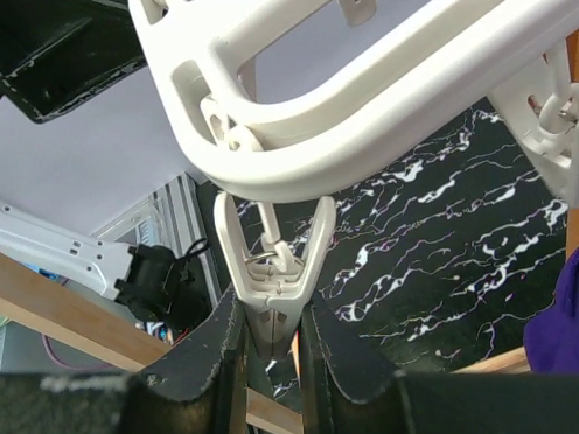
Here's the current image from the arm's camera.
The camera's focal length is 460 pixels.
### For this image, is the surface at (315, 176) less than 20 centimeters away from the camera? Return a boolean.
True

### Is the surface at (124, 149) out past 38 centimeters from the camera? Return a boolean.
True

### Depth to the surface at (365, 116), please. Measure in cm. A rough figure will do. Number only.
8

